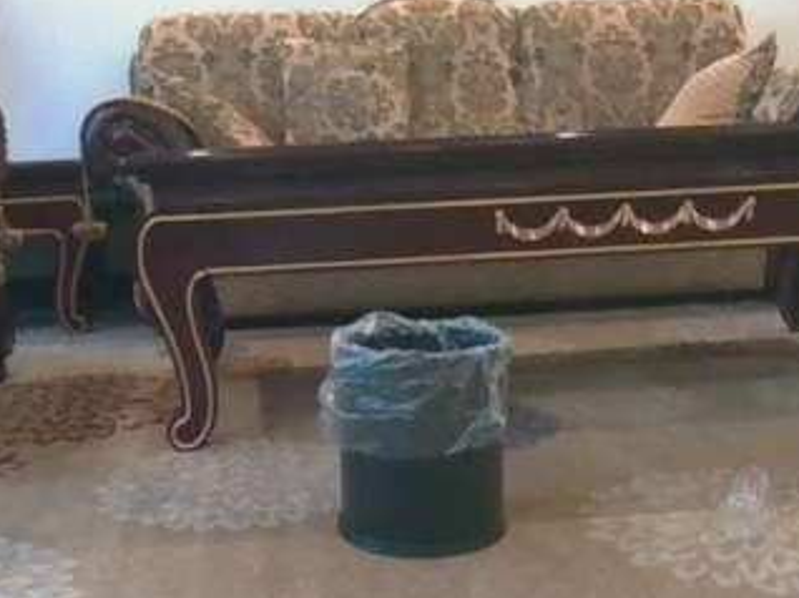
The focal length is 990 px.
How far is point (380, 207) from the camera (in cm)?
166.7
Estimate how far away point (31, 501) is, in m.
1.55
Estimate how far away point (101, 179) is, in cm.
274.7
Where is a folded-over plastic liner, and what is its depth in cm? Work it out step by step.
Position in the image: (415, 388)
Endpoints: (325, 382), (506, 390)
Span in pixels = sqrt((506 - 325)^2 + (390 - 382)^2) = 181 px
Physical span ≈ 21.8 cm
Depth = focal length * physical span / span in pixels = 990 * 21.8 / 181 = 119.2 cm
